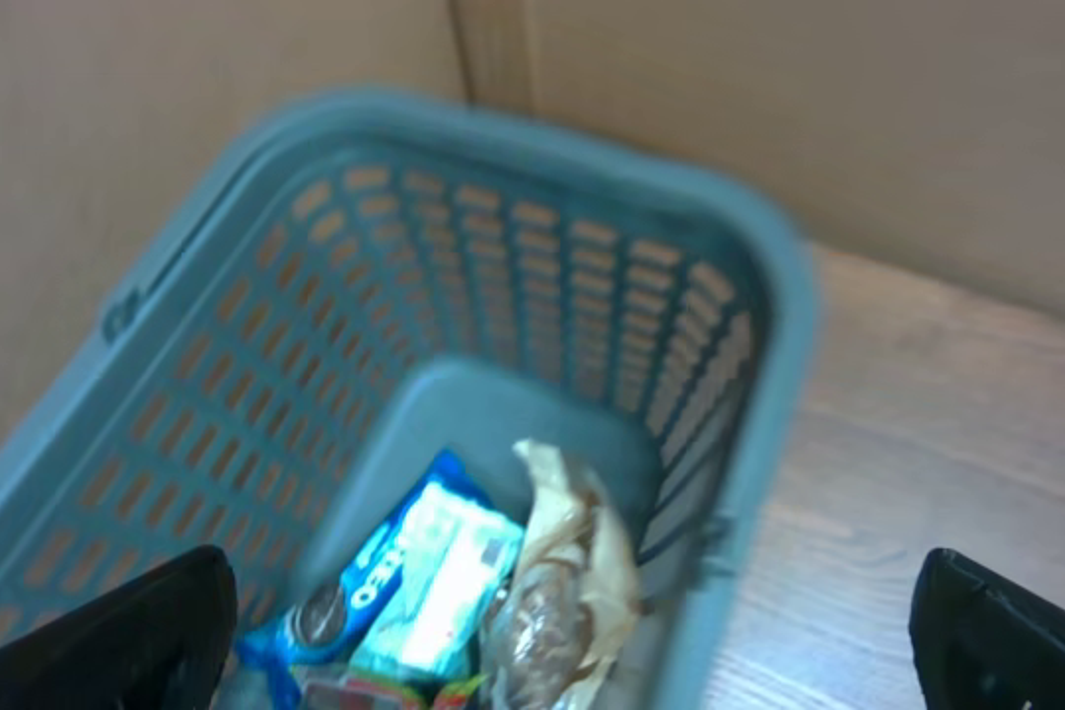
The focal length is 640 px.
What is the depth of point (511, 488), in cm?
50.6
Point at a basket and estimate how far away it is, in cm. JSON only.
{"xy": [434, 277], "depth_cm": 45.9}
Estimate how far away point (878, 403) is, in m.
0.546
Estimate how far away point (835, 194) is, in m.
0.586
